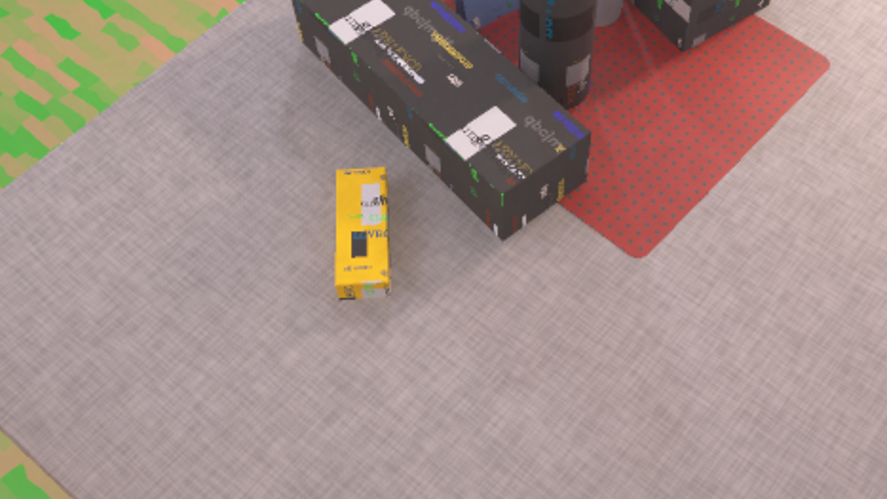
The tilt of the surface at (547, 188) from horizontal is 90 deg.
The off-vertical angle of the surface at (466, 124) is 90 deg.
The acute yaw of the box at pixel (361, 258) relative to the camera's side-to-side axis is 87 deg.
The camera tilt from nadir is 32 deg.
